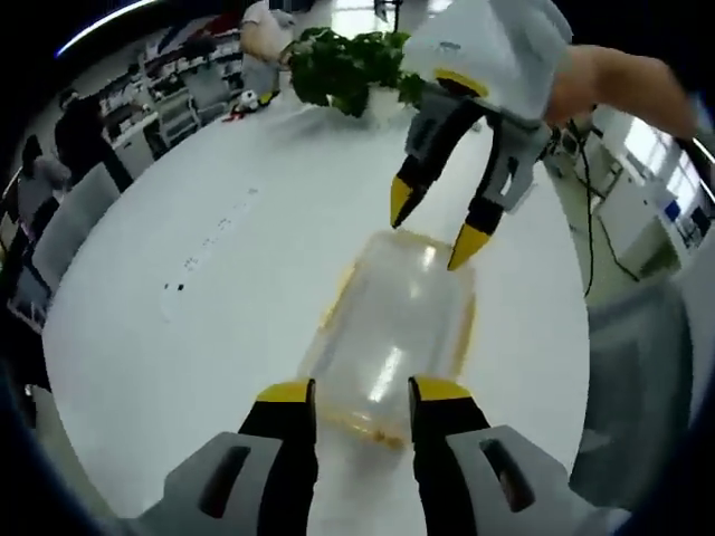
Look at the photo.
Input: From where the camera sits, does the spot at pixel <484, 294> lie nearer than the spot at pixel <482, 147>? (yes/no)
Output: yes
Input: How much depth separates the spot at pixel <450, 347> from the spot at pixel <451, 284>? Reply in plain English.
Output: The additional distance from the camera to the spot at pixel <451, 284>, beyond the spot at pixel <450, 347>, is 4.5 centimetres.
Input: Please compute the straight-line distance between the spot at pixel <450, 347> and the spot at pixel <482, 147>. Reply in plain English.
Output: Straight-line distance, the spot at pixel <450, 347> to the spot at pixel <482, 147>: 53.6 centimetres.
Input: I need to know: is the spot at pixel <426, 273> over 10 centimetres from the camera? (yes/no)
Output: yes
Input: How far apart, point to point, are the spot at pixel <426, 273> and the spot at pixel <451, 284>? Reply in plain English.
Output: As the crow flies, the spot at pixel <426, 273> to the spot at pixel <451, 284> is 3.5 centimetres.
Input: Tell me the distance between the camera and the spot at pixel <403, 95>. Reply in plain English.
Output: In this image, the depth of the spot at pixel <403, 95> is roughly 47.5 centimetres.
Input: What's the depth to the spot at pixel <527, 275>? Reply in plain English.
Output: The distance between the lens and the spot at pixel <527, 275> is 28.5 centimetres.
